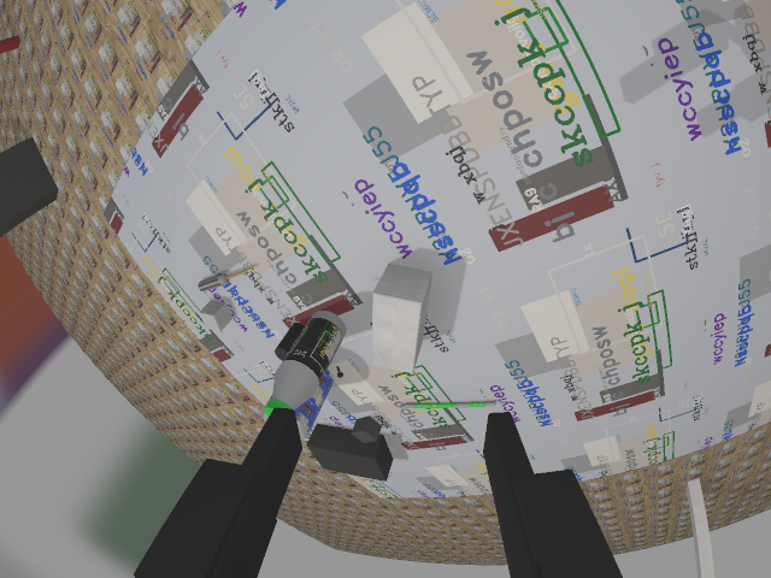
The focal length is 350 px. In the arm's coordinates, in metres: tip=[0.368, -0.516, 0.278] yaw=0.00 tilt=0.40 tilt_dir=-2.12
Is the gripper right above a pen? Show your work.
Pen: pixel (449, 405)
Where the gripper would land: (460, 205)
Gap right in the picture ≈ 0.009 m, after correcting for the viewing angle (in raw pixels, the point is left of the landing spot)
Gap up in the picture ≈ -0.303 m
Picture right, in the arm's axes = (cos(yaw), sin(yaw)) = (cos(0.00), sin(0.00)) = (1.000, 0.000)
Picture up, in the arm's axes = (-sin(yaw), cos(yaw)) = (0.000, 1.000)
Move = gap right · picture right + gap up · picture up = 0.009 · (1.000, 0.000) + (-0.303) · (0.000, 1.000) = (0.009, -0.303) m
Target = tip + move = (0.368, -0.516) + (0.009, -0.303) = (0.377, -0.819) m
Distance to move = √(0.009² + (-0.303)²) = 0.303 m
Lined up (within 0.02 m)? 0.303 ≥ 0.02, so no
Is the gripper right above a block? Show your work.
Block: pixel (399, 317)
Where the gripper would land: (460, 205)
Gap right in the picture ≈ -0.047 m
Gap up in the picture ≈ -0.100 m
Picture right, in the arm's axes = (cos(yaw), sin(yaw)) = (cos(0.00), sin(0.00)) = (1.000, 0.000)
Picture up, in the arm's axes = (-sin(yaw), cos(yaw)) = (0.000, 1.000)
Move = gap right · picture right + gap up · picture up = -0.047 · (1.000, 0.000) + (-0.100) · (0.000, 1.000) = (-0.047, -0.100) m
Target = tip + move = (0.368, -0.516) + (-0.047, -0.100) = (0.321, -0.616) m
Distance to move = √((-0.047)² + (-0.100)²) = 0.110 m
Lined up (within 0.02 m)? 0.110 ≥ 0.02, so no
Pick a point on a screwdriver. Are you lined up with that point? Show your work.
Screwdriver: pixel (218, 281)
Where the gripper would land: (460, 205)
Gap right in the picture ≈ -0.326 m
Gap up in the picture ≈ -0.125 m
Picture right, in the arm's axes = (cos(yaw), sin(yaw)) = (cos(0.00), sin(0.00)) = (1.000, 0.000)
Picture up, in the arm's axes = (-sin(yaw), cos(yaw)) = (0.000, 1.000)
Move = gap right · picture right + gap up · picture up = -0.326 · (1.000, 0.000) + (-0.125) · (0.000, 1.000) = (-0.326, -0.125) m
Target = tip + move = (0.368, -0.516) + (-0.326, -0.125) = (0.042, -0.641) m
Distance to move = √((-0.326)² + (-0.125)²) = 0.349 m
Lined up (within 0.02 m)? 0.349 ≥ 0.02, so no
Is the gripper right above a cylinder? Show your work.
Cylinder: pixel (288, 341)
Where the gripper would land: (460, 205)
Gap right in the picture ≈ -0.209 m
Gap up in the picture ≈ -0.192 m
Picture right, in the arm's axes = (cos(yaw), sin(yaw)) = (cos(0.00), sin(0.00)) = (1.000, 0.000)
Picture up, in the arm's axes = (-sin(yaw), cos(yaw)) = (0.000, 1.000)
Move = gap right · picture right + gap up · picture up = -0.209 · (1.000, 0.000) + (-0.192) · (0.000, 1.000) = (-0.209, -0.192) m
Target = tip + move = (0.368, -0.516) + (-0.209, -0.192) = (0.159, -0.708) m
Distance to move = √((-0.209)² + (-0.192)²) = 0.284 m
Lined up (within 0.02 m)? 0.284 ≥ 0.02, so no
